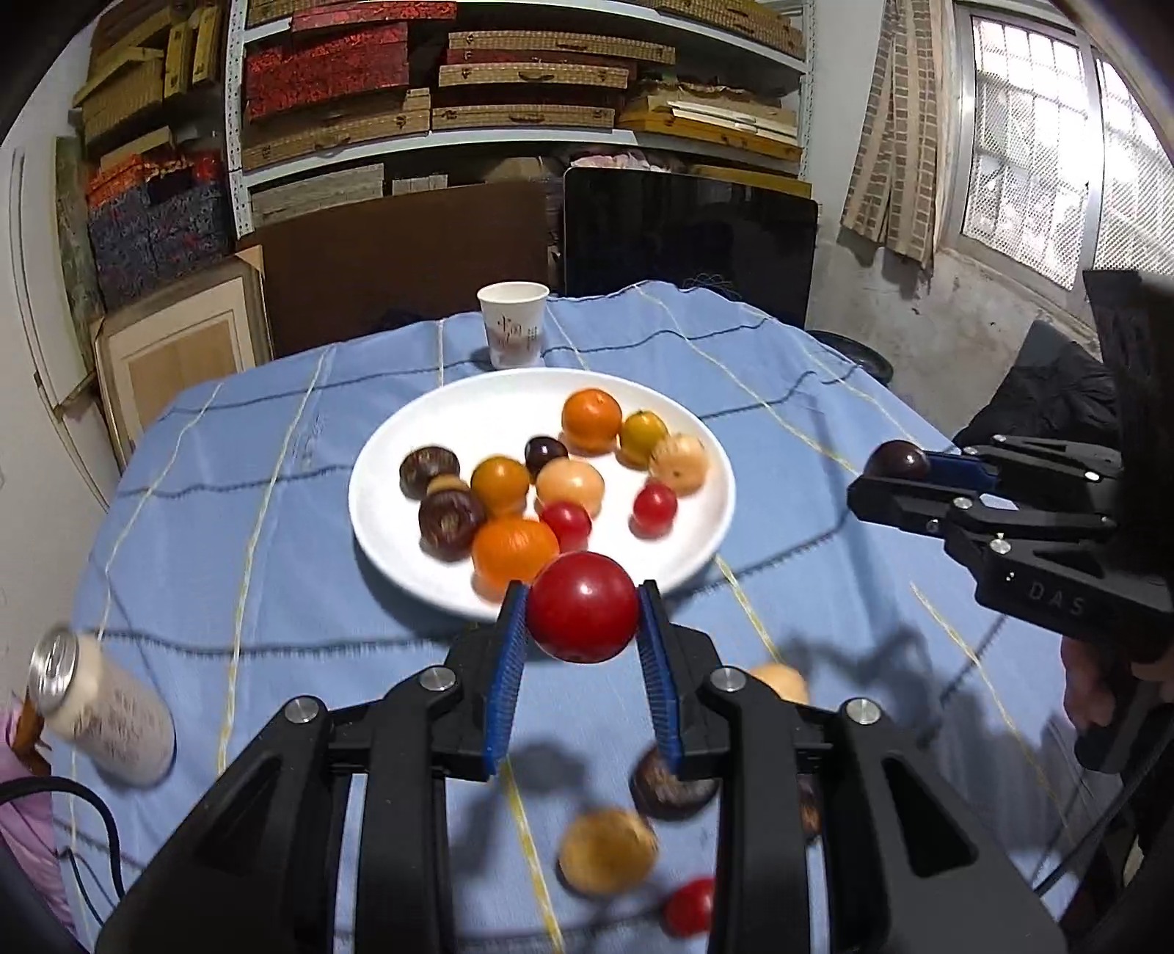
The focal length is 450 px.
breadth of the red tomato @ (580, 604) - 2.7 cm
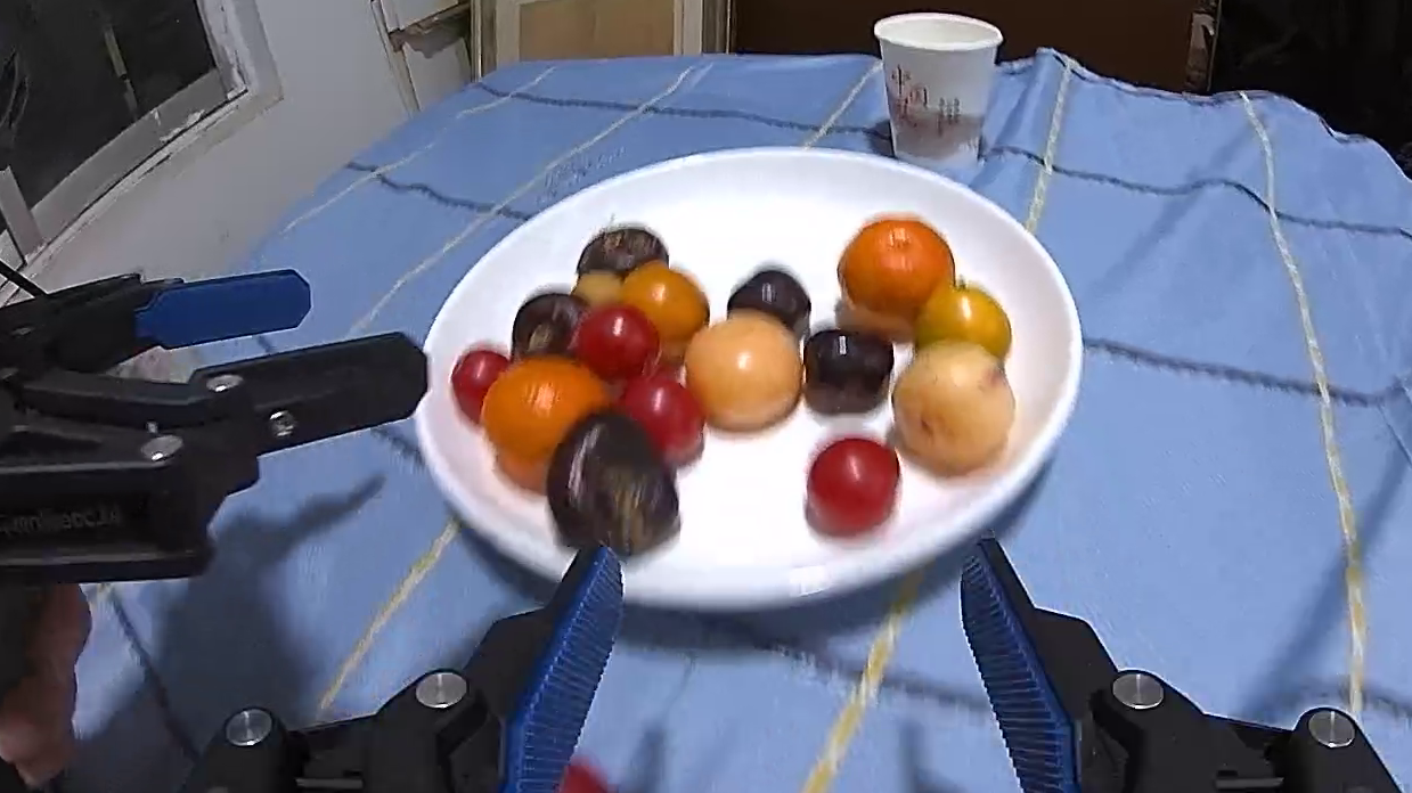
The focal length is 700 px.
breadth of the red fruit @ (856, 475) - 2.6 cm
